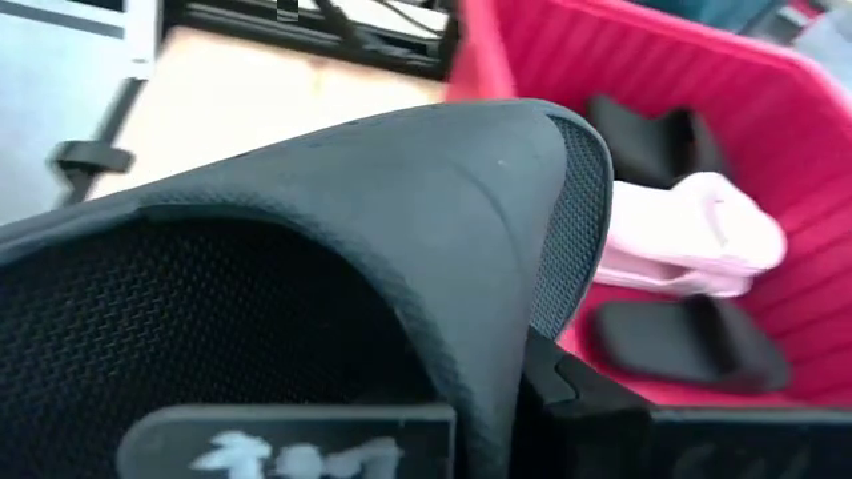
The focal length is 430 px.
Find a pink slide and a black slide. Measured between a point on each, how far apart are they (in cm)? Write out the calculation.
Pink slide: at (696, 240), depth: about 43.8 cm
Black slide: at (694, 341), depth: about 45.7 cm
Difference in the image plane: about 10.9 cm
Depth difference = 45.7 - 43.8 = 1.9 cm
Distance = sqrt(difference in the image plane^2 + depth difference^2) = sqrt(10.9^2 + 1.9^2) = 11.1 cm
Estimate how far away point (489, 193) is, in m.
0.09
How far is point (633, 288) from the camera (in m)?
0.49
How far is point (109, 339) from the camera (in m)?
0.09
